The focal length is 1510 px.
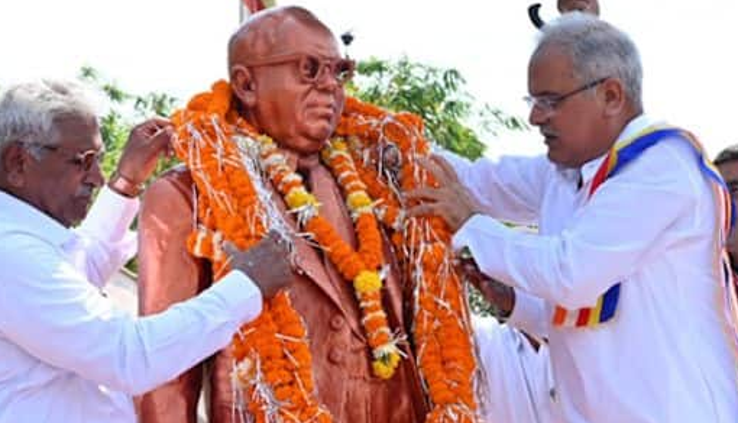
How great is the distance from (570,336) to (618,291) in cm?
19

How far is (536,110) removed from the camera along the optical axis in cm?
411

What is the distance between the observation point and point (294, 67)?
165 inches

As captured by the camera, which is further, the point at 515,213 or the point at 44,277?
the point at 515,213

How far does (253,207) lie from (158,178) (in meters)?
0.34

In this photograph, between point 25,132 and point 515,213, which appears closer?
point 25,132

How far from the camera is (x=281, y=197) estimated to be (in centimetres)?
422

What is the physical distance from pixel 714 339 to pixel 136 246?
1.64 meters

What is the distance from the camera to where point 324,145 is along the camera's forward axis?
175 inches

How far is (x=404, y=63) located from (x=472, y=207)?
16.6 meters

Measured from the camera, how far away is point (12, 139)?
3.96 metres

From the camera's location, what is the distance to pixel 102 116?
417 centimetres

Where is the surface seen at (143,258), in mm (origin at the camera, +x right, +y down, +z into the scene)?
(-601, 125, 4033)

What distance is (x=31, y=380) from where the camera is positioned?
3.78m

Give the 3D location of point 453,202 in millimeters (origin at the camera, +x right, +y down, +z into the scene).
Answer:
(236, -26, 4216)

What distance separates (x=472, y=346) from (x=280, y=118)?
33.3 inches

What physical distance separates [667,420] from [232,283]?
3.79 feet

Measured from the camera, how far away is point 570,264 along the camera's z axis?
381 cm

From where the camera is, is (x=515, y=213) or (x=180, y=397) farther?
(x=515, y=213)

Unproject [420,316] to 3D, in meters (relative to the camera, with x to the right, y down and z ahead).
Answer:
(0.14, 0.29, 4.24)

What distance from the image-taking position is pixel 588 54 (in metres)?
4.07
